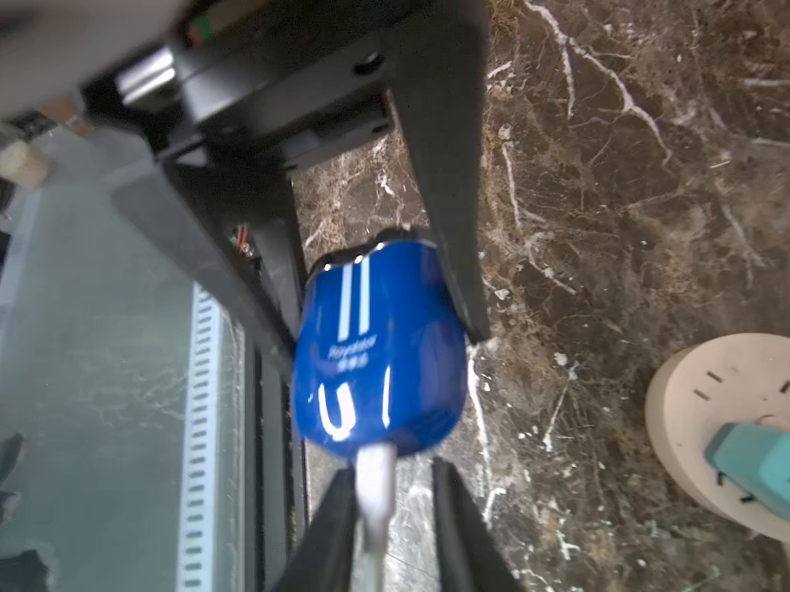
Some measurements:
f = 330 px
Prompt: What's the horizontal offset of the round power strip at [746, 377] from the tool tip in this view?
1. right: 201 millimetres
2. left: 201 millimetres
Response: 1

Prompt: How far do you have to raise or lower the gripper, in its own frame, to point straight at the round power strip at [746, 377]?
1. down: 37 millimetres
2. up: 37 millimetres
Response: 1

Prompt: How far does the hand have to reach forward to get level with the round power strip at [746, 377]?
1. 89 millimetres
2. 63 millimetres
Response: 1

